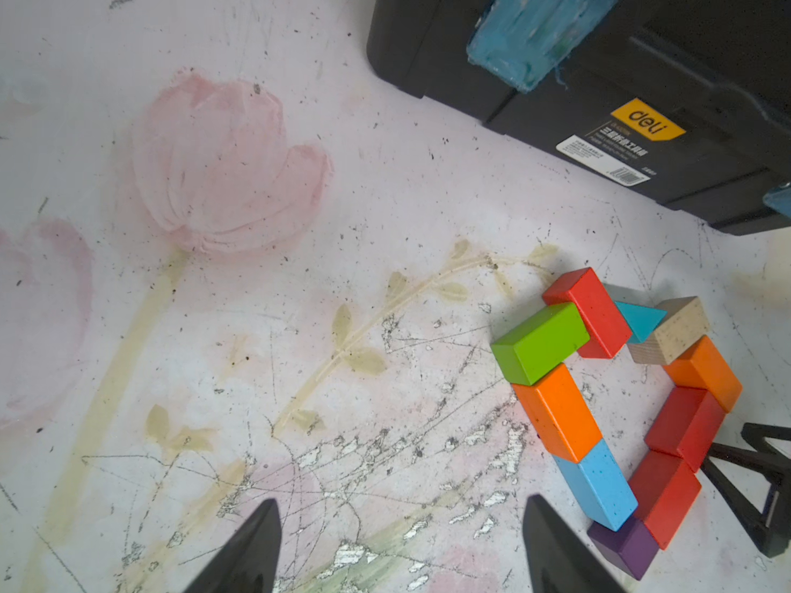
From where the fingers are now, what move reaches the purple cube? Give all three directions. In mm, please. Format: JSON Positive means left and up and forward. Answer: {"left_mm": -158, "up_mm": -164, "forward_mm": 96}
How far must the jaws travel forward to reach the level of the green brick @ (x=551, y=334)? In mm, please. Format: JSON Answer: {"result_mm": 156}
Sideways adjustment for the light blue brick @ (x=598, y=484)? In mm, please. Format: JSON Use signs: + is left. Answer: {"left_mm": -137}
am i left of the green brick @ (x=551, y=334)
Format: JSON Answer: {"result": true}
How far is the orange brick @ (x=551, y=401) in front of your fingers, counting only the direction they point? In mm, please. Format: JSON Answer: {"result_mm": 132}
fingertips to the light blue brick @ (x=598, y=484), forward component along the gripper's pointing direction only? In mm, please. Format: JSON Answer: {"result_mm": 114}
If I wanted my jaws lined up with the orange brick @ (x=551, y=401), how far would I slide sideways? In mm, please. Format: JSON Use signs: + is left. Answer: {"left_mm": -101}
